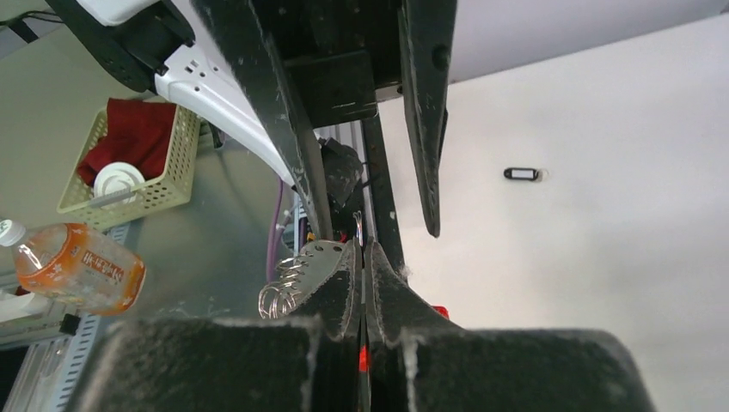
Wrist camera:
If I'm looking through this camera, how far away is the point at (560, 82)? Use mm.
Approx. 634 mm.
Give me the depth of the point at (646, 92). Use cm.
Approx. 58.1 cm.
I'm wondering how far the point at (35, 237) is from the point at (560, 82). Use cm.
Approx. 82.6 cm.
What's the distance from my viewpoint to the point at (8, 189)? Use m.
Approx. 0.890 m.
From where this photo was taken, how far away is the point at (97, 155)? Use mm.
Approx. 696 mm.
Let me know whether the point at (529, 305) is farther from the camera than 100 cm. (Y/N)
N.
